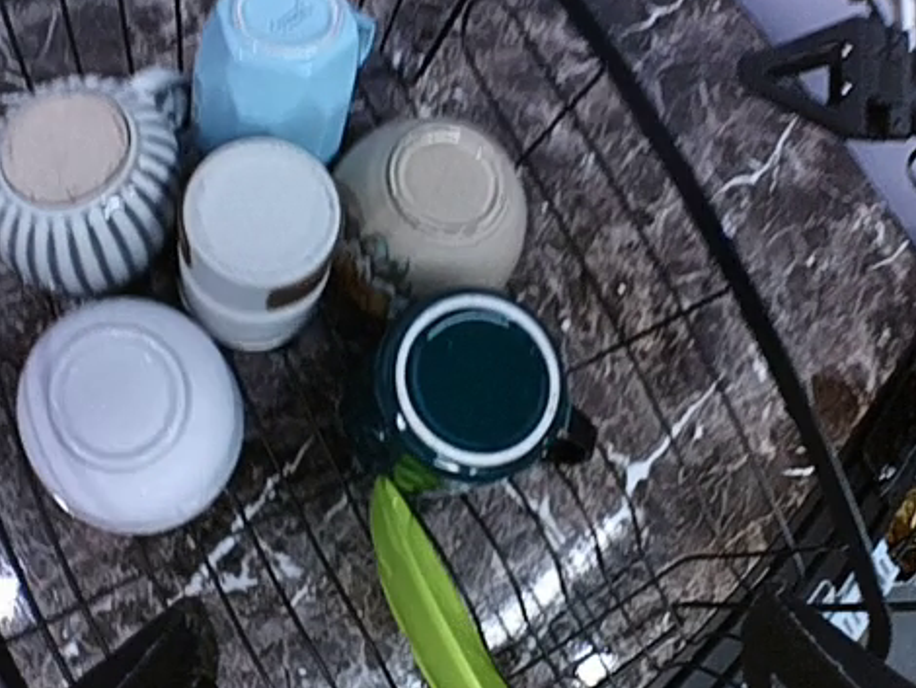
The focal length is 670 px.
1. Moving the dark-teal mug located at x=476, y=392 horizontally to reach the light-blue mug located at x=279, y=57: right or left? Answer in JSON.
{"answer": "left"}
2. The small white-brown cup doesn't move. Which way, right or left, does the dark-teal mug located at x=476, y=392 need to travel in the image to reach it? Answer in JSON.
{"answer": "left"}
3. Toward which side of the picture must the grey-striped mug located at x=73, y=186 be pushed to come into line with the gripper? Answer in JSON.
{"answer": "right"}
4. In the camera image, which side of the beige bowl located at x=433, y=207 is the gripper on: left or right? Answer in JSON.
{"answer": "right"}
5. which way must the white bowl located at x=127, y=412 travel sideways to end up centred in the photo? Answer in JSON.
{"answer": "right"}
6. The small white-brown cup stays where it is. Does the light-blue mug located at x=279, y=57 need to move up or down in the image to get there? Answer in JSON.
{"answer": "down"}
